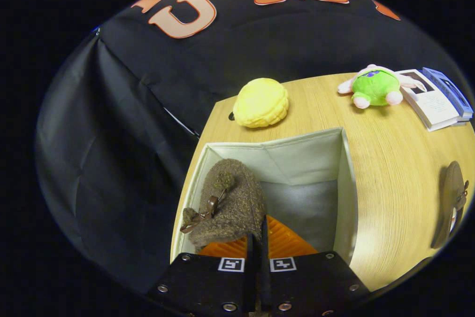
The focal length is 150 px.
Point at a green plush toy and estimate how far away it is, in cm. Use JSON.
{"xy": [375, 88], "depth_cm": 23.8}
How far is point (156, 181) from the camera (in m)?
0.647
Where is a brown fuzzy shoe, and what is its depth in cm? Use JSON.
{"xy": [230, 204], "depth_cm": 12.8}
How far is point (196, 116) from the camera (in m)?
0.766
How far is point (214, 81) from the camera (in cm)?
58.9
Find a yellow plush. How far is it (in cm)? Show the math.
Location: (260, 102)
Edge pixels: (234, 103), (289, 103)
Size in the image = 289 − 234 = 55 px
True size ≈ 14.7 cm
Depth = focal length × true size / size in the image = 150 × 14.7 / 55 = 40.1 cm
